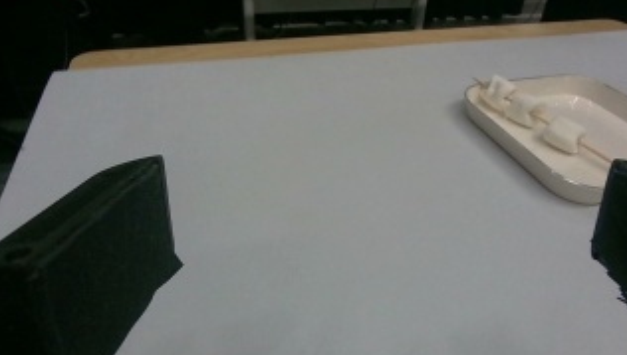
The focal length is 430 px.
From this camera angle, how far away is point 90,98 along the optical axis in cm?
37.2

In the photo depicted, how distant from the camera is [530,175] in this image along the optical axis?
0.976 feet

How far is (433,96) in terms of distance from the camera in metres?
0.39

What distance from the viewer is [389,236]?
0.25m

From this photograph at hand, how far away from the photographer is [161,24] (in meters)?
1.73

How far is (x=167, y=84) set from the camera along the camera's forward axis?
1.298 ft

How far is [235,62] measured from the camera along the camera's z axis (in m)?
0.44

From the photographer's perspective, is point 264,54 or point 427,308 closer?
point 427,308

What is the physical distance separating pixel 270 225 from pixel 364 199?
0.06 meters

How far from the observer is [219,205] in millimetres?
270

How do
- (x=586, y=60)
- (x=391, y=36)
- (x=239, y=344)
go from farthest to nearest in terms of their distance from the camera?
(x=391, y=36), (x=586, y=60), (x=239, y=344)

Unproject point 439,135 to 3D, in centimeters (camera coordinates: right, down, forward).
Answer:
(10.1, -3.3, 33.7)

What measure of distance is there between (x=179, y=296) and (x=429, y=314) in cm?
12.2

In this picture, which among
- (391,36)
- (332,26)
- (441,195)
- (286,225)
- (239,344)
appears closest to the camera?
(239,344)

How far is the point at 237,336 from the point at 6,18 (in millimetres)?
1401

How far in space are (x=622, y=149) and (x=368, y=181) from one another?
0.21 m

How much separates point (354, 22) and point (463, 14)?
91.2cm

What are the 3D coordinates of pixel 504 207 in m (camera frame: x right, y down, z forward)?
(0.124, 0.019, 0.271)

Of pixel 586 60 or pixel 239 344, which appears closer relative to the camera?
pixel 239 344

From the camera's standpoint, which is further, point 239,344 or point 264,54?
point 264,54

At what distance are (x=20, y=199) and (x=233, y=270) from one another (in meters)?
0.15

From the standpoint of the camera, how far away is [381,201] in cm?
27.4

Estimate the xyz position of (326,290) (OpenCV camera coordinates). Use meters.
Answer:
(0.007, 0.057, 0.221)
